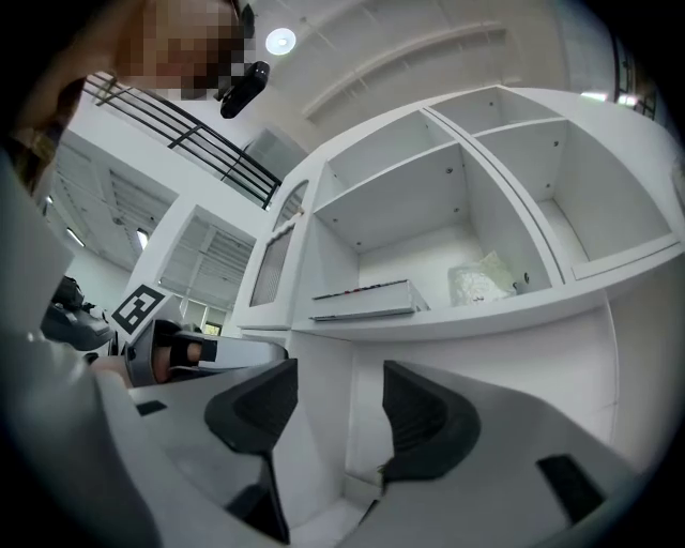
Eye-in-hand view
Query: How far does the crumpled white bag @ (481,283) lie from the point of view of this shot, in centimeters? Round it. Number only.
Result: 18
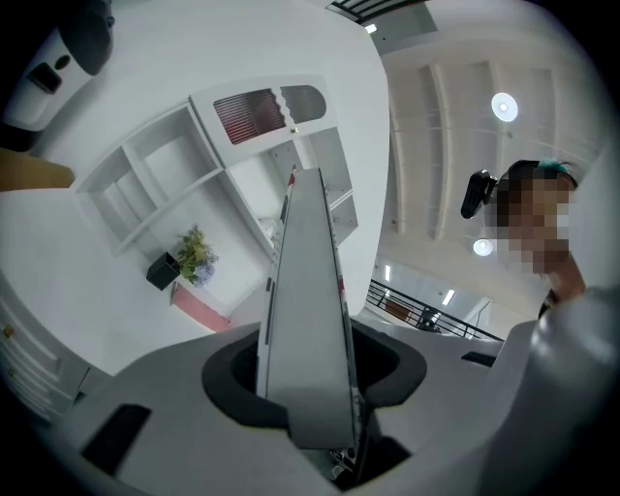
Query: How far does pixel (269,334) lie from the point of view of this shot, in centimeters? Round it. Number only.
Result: 6
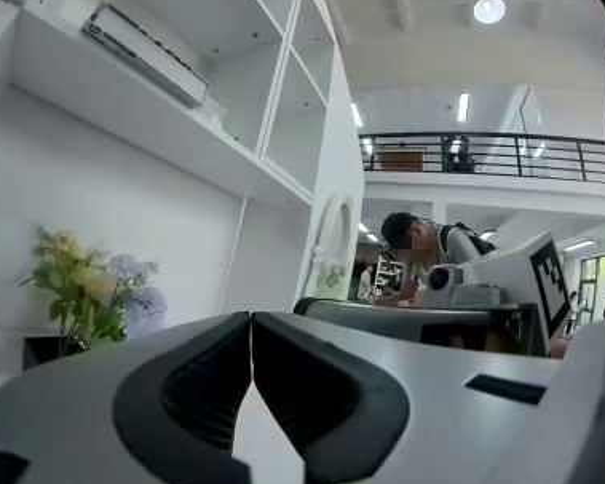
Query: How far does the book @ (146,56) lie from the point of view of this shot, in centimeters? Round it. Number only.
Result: 17
